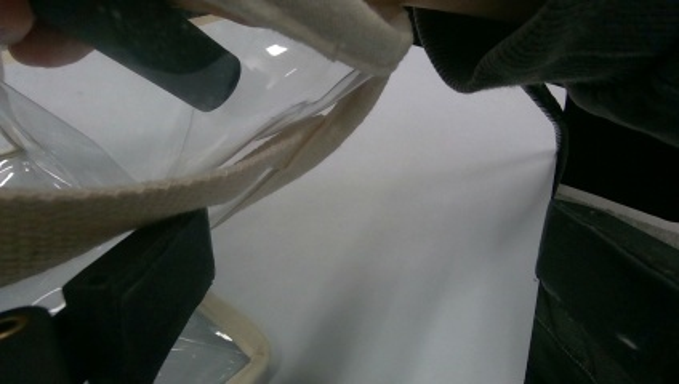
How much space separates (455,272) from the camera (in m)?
0.211

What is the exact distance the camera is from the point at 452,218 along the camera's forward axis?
0.819 feet

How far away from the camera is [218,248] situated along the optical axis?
201mm

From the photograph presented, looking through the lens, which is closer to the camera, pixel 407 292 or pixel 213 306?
pixel 213 306

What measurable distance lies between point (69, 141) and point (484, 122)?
0.380m

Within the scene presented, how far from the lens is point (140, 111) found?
29.9 cm

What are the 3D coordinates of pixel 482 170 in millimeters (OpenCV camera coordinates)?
(125, -19, 305)

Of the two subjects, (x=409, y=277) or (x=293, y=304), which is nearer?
(x=293, y=304)

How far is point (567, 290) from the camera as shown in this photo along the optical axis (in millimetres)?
73

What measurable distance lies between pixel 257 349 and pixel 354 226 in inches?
3.99

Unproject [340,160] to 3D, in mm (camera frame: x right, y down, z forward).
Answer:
(0, -26, 285)

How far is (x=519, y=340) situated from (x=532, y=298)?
33 millimetres

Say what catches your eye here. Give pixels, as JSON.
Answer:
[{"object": "bag", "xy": [120, 205]}]

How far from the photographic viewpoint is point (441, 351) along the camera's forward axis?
0.171 meters

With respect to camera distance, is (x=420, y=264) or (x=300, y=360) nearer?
(x=300, y=360)

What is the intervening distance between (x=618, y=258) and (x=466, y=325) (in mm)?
136

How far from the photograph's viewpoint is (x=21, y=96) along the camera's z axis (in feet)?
0.938

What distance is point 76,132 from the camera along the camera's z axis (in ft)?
0.866
